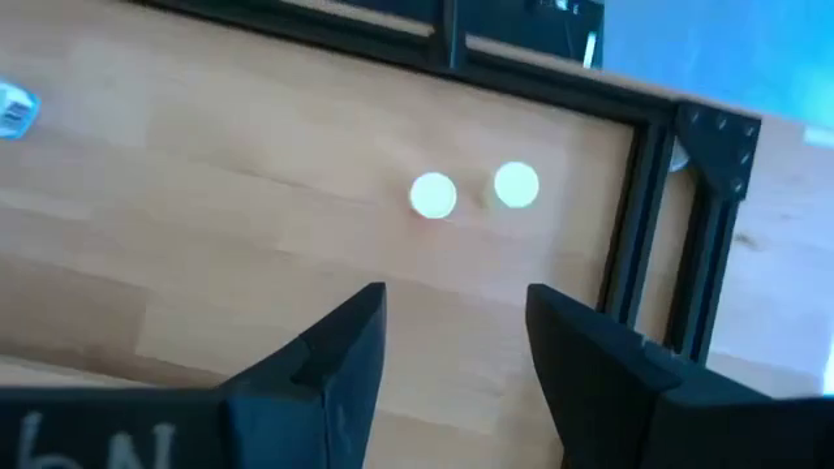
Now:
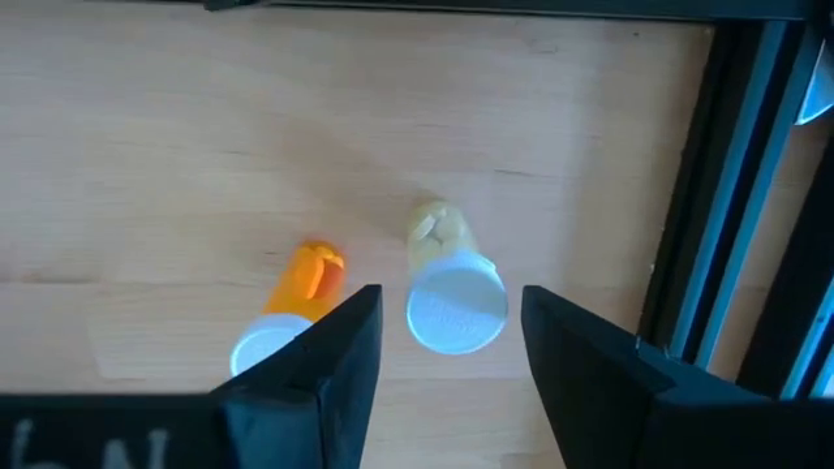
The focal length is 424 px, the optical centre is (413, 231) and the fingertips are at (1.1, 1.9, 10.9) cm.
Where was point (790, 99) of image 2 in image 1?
[663, 166]
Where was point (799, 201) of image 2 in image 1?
[685, 224]
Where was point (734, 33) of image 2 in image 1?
[640, 130]
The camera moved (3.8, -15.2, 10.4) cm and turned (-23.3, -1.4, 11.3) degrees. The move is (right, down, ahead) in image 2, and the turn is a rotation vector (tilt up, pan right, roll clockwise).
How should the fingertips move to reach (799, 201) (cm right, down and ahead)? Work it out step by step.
In image 1: (685, 224)
Lens distortion: small
With the camera's turn undone = (685, 224) rotated by (23.3, 1.4, -11.3) degrees = (710, -26)
Parallax in y = -26 - 201 = -227 px
Pixels from centre = -26 - 231 = -257 px
Depth = (focal length · move down - pixels from centre · move ahead) / parallax = (424 · (-15.2) - (-257) · 10.4) / (-227) = (-6444.8 - (-2672.8)) / (-227) = -3772 / (-227) = 16.6 cm
Right of the camera ≈ 15.4 cm
Down from the camera ≈ -1.2 cm
From the fingertips = (right, down, depth) - fingertips = (15.4, -1.2, 16.6) - (1.1, 1.9, 10.9) = (14.3, -3.1, 5.7) cm
If I closed now, would that point be between the fingertips? no
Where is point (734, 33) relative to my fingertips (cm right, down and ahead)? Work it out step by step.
In image 1: (640, 130)
Lens distortion: small
With the camera's turn undone = (640, 130) rotated by (23.3, 1.4, -11.3) degrees = (661, -149)
Parallax in y = -149 - 33 = -182 px
Pixels from centre = -149 - 231 = -380 px
Depth = (focal length · move down - pixels from centre · move ahead) / parallax = (424 · (-15.2) - (-380) · 10.4) / (-182) = (-6444.8 - (-3952)) / (-182) = -2492.8 / (-182) = 13.7 cm
Right of the camera ≈ 10.6 cm
Down from the camera ≈ -6.5 cm
From the fingertips = (right, down, depth) - fingertips = (10.6, -6.5, 13.7) - (1.1, 1.9, 10.9) = (9.5, -8.4, 2.8) cm
If I closed now, would that point be between the fingertips? no
